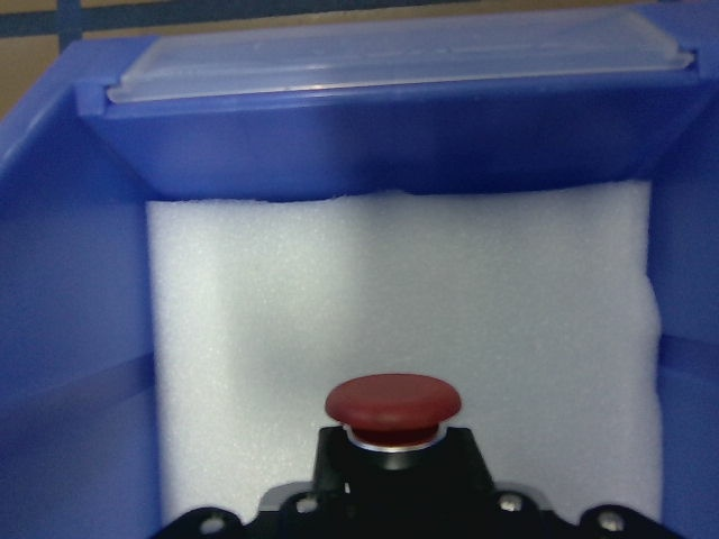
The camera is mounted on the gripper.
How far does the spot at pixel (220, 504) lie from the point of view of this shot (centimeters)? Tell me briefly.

Seen from the camera, the spot at pixel (220, 504) lies at a depth of 18.1cm.

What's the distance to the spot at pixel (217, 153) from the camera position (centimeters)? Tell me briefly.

From where the picture was taken, the spot at pixel (217, 153) is about 16.0cm away.

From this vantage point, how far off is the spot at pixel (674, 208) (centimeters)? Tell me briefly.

The z-distance from the camera to the spot at pixel (674, 208) is 16.1cm.

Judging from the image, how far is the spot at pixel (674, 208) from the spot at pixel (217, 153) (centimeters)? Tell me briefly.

Going straight from the spot at pixel (674, 208) to the spot at pixel (217, 153) covers 14.2cm.

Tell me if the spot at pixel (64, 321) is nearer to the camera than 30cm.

yep

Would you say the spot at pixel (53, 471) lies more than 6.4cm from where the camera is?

yep

